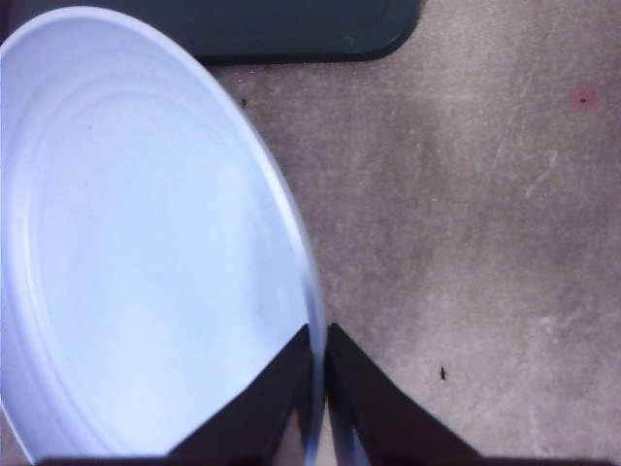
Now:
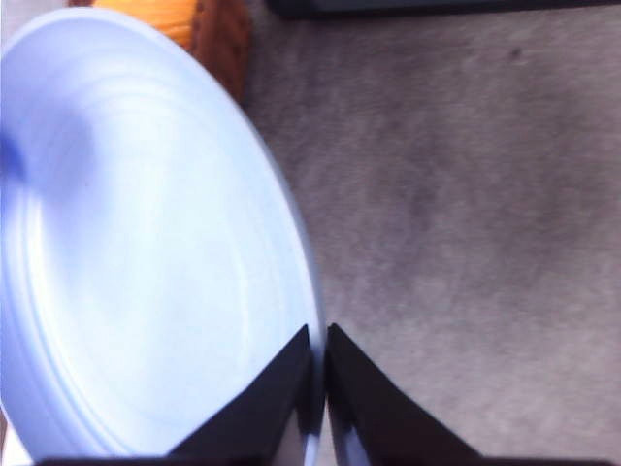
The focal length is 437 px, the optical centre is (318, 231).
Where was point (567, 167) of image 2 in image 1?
hidden
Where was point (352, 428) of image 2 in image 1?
on the gripper
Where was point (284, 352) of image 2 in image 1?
on the gripper
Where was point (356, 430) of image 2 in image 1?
on the gripper
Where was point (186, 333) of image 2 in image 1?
out of view
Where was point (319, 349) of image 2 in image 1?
on the gripper
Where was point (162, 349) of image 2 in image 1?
out of view
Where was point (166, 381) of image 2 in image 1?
out of view
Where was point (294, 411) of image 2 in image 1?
on the gripper
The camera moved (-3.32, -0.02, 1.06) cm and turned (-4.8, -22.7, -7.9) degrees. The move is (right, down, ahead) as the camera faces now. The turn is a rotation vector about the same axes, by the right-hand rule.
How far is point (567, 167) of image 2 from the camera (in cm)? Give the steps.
Same point in image 1: hidden, so can't triangulate
Depth by eye ≈ 19.3 cm
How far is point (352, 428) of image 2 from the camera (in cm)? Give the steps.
Same point in image 1: it moves with the camera, so can't triangulate
Depth by eye ≈ 7.7 cm
